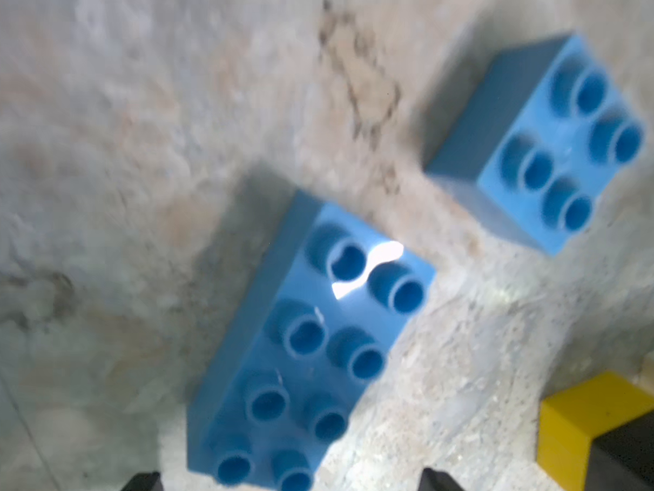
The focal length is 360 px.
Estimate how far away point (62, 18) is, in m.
0.064
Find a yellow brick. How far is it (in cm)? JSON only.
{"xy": [602, 404], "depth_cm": 12.6}
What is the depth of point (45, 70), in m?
0.066
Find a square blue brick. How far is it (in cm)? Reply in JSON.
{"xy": [545, 135], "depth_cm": 7.6}
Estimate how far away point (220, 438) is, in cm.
8.0
